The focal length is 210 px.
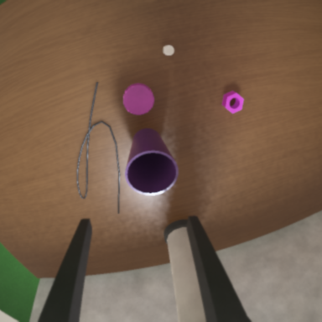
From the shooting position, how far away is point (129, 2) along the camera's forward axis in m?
0.26

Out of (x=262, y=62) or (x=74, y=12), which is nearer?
(x=74, y=12)

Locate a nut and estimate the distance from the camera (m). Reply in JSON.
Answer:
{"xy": [237, 101], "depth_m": 0.353}

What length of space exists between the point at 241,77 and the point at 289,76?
11.2 centimetres

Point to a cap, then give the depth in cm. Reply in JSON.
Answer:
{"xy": [168, 50], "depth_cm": 29.3}

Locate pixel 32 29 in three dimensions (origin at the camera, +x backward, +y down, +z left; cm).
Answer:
(-25.1, -21.2, 19.9)

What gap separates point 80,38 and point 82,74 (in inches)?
2.28

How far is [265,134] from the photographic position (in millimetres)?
403

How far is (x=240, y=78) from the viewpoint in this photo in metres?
0.34

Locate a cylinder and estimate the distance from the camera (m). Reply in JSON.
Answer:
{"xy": [138, 99], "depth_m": 0.320}

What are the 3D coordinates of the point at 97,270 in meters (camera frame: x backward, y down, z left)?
(-0.580, 0.338, 0.189)

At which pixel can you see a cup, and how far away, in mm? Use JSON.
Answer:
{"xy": [151, 165], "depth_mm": 362}

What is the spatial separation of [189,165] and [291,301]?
1.523 feet

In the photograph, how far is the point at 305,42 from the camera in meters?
0.31

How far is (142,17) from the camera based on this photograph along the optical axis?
0.27 metres

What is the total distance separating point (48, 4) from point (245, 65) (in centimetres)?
34.2

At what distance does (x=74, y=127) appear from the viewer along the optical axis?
1.144 ft

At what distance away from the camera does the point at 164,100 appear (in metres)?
0.35

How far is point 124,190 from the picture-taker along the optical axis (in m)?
0.43

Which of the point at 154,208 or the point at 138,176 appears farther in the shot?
the point at 154,208

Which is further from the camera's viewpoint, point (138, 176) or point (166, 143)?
point (166, 143)
